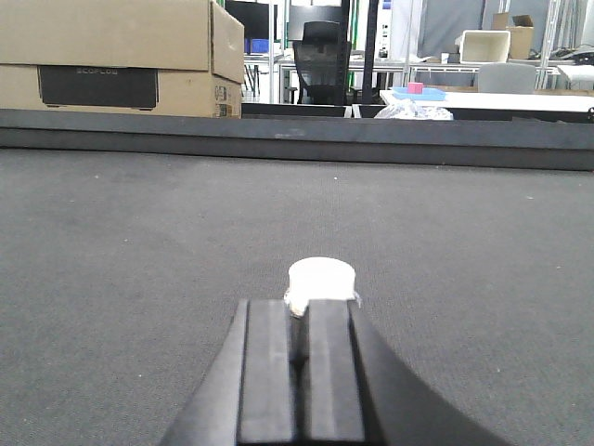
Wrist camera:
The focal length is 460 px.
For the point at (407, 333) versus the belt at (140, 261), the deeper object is the belt at (140, 261).
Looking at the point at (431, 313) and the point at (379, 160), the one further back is the point at (379, 160).
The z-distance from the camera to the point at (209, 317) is 40.7 centimetres.
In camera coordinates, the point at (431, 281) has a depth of 46.4 centimetres.
